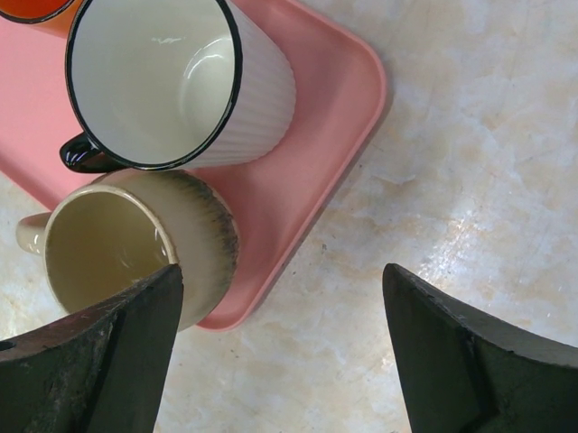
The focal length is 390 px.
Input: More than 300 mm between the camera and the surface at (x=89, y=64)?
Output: No.
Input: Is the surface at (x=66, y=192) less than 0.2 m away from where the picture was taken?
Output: No.
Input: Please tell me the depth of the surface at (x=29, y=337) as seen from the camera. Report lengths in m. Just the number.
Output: 0.08
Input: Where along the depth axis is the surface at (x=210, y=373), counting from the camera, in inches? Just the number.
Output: 12
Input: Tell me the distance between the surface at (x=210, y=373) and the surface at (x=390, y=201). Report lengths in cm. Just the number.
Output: 19
